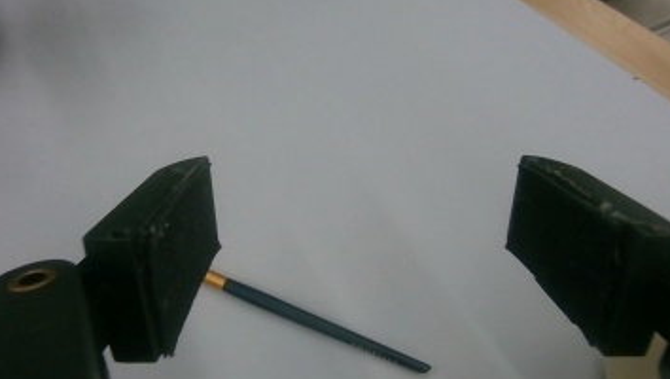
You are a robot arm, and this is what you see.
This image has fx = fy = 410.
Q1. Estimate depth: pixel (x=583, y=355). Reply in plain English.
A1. In camera coordinates, pixel (x=583, y=355) has a depth of 19.7 centimeters.

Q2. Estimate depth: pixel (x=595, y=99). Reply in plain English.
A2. In camera coordinates, pixel (x=595, y=99) has a depth of 30.0 centimeters.

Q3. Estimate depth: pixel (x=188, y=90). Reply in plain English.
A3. In camera coordinates, pixel (x=188, y=90) has a depth of 30.6 centimeters.

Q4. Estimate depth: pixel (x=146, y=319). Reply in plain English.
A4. In camera coordinates, pixel (x=146, y=319) has a depth of 7.2 centimeters.

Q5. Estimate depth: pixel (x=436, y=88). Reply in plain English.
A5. In camera coordinates, pixel (x=436, y=88) has a depth of 30.7 centimeters.

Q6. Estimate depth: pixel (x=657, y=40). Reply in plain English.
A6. In camera coordinates, pixel (x=657, y=40) has a depth of 37.2 centimeters.

